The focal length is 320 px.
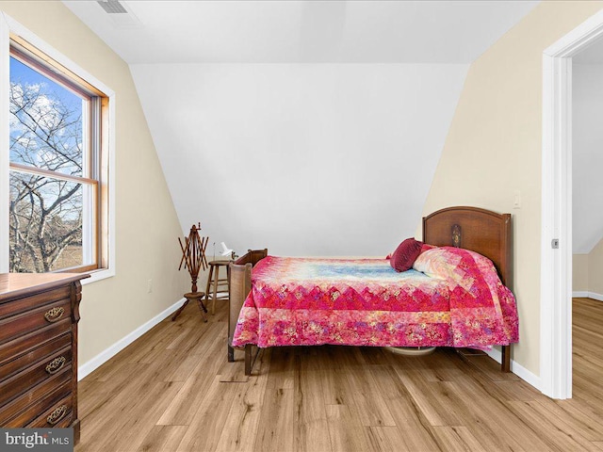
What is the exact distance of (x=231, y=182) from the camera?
13.0ft

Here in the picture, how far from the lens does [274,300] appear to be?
2.43 m

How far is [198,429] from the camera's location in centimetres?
175

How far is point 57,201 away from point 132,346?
4.59 ft

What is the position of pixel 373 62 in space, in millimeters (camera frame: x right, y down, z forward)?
(681, -1544, 3051)

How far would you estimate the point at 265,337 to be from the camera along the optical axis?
2365mm

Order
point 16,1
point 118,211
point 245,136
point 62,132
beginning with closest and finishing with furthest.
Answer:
1. point 16,1
2. point 62,132
3. point 118,211
4. point 245,136

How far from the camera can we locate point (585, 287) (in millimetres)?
4695

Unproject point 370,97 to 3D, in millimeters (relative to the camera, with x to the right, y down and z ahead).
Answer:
(707, -1314, 3299)

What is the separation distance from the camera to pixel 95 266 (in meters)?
2.68

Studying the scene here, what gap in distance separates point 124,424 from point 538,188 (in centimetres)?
294

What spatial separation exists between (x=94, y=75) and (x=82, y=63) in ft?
0.46

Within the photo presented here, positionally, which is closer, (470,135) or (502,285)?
(502,285)

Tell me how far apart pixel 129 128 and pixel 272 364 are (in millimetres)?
2530

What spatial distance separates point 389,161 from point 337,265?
53.8 inches

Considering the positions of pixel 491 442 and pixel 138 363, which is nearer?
pixel 491 442

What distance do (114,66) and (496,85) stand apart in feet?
10.8

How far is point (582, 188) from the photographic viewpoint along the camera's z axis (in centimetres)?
399

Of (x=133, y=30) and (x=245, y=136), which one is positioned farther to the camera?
(x=245, y=136)

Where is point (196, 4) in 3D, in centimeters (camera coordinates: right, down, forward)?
(-73, -153, 223)

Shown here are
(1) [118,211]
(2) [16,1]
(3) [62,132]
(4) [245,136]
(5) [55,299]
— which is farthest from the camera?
(4) [245,136]

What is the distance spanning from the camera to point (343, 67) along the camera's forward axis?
3088 millimetres

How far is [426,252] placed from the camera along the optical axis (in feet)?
9.86
